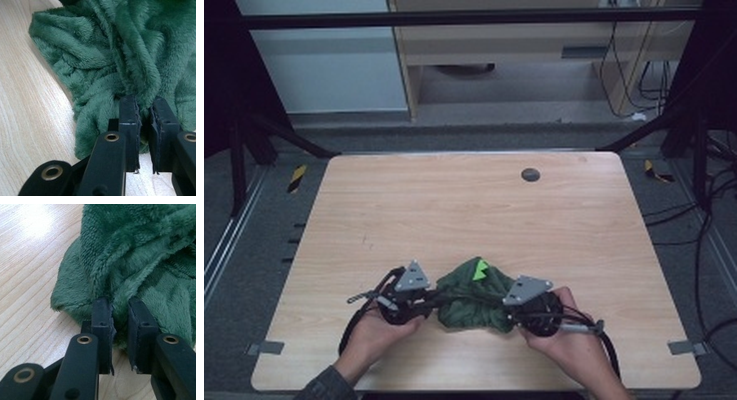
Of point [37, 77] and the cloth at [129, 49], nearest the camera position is the cloth at [129, 49].
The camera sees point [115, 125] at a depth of 0.09 meters.
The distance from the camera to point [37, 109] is 0.16 meters.
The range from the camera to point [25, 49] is 0.18 meters.
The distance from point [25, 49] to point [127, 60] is 0.11 meters.
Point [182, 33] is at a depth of 0.09 meters.
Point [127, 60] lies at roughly 0.11 meters from the camera.
